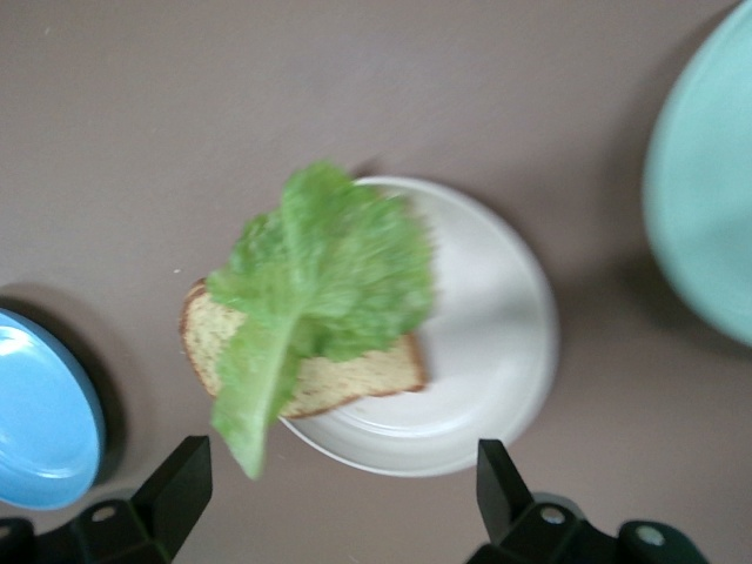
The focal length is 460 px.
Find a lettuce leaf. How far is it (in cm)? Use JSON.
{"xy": [327, 273], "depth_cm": 19.3}
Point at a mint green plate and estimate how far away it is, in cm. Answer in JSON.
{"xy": [698, 167], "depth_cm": 22.9}
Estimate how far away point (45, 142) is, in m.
0.332
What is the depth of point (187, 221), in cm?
32.2
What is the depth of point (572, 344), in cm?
28.0
